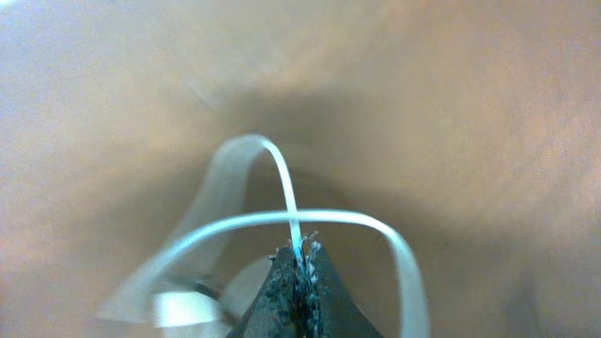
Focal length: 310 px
Estimate the distance between the camera and the spot at (183, 56).
Options: 29 centimeters | 43 centimeters

29 centimeters

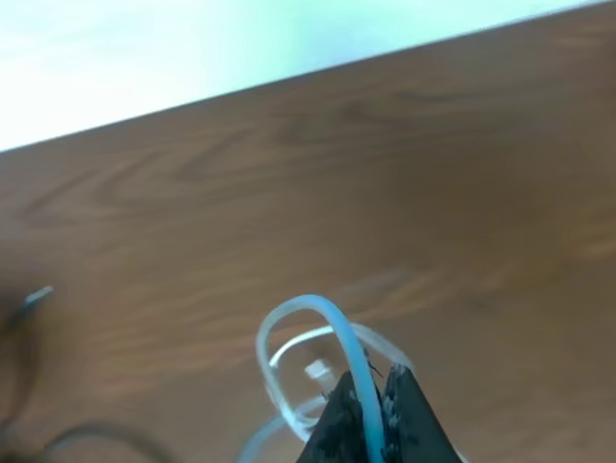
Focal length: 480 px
Estimate the distance between the camera and the spot at (332, 342).
Options: 26 centimeters | 104 centimeters | 52 centimeters

52 centimeters

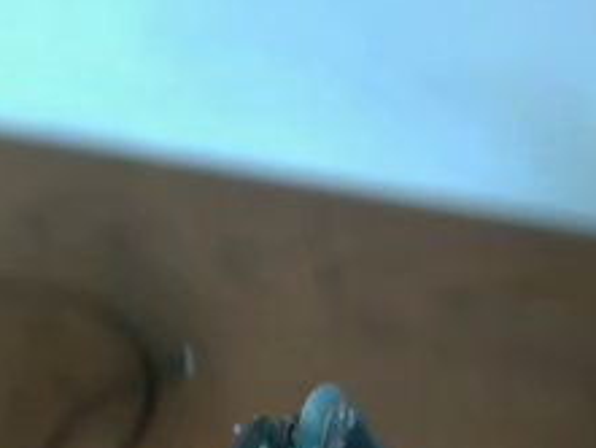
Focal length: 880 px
Estimate the distance between the camera and the spot at (564, 228).
Options: 200 centimeters | 75 centimeters | 122 centimeters

75 centimeters

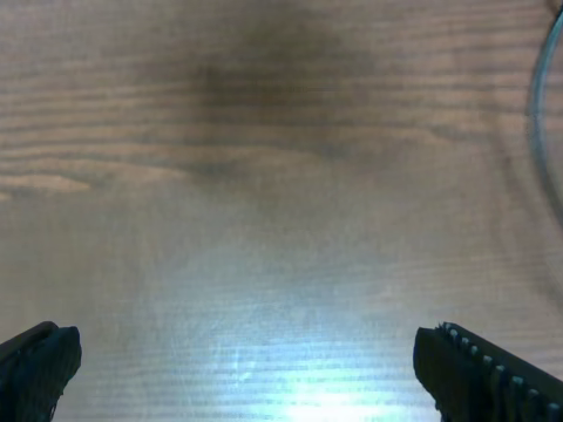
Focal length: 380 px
Estimate the distance between the camera and the spot at (548, 25).
Options: 27 centimeters | 19 centimeters | 13 centimeters

27 centimeters

